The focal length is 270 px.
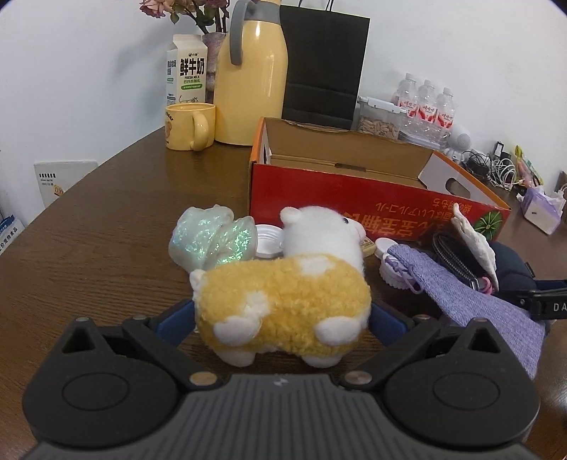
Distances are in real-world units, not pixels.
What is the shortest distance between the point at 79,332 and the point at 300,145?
41.3 centimetres

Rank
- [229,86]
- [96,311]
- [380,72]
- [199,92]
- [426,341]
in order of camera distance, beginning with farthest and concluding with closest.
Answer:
[380,72] → [199,92] → [229,86] → [96,311] → [426,341]

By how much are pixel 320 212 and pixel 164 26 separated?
755mm

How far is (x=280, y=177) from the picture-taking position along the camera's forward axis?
0.218 metres

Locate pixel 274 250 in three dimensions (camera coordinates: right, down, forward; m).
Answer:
(-0.006, 0.011, 0.206)

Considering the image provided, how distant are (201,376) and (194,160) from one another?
397mm

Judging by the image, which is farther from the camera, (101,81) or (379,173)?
(101,81)

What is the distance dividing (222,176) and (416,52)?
649 mm

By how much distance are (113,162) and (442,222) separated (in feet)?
1.609

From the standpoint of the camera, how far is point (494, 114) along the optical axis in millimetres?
591

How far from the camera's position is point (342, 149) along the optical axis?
42.9 cm

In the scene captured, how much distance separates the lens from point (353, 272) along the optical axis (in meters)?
0.135

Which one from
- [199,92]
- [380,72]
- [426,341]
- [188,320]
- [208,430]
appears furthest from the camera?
[380,72]

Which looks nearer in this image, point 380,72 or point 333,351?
point 333,351

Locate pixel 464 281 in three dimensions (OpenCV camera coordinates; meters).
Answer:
(0.159, 0.040, 0.190)

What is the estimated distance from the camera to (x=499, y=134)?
0.625m

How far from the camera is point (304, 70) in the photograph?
514 mm

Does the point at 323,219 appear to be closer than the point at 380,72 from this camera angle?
Yes

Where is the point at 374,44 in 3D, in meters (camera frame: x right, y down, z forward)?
(0.246, -0.511, 0.539)

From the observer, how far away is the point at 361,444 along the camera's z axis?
37 mm

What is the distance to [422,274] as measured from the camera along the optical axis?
0.515ft

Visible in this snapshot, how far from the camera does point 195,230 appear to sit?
169 mm

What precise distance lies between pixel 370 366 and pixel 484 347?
0.049 meters
